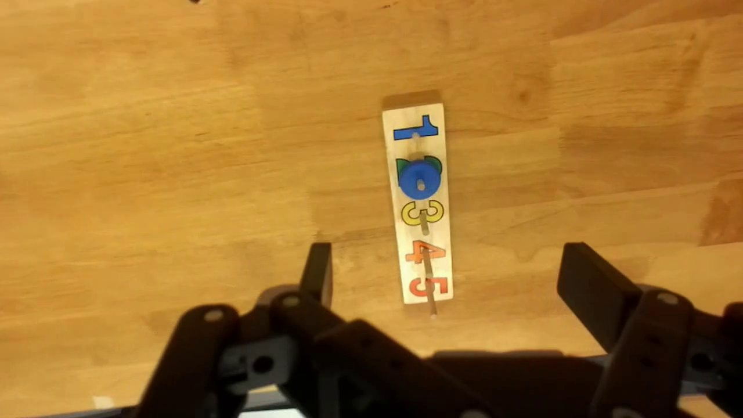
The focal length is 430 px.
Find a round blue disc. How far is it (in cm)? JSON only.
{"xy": [419, 175], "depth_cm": 39.2}
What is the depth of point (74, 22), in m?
0.35
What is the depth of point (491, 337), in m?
0.50
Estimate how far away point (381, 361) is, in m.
0.08
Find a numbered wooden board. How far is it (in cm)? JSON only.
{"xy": [414, 123], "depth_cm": 37.9}
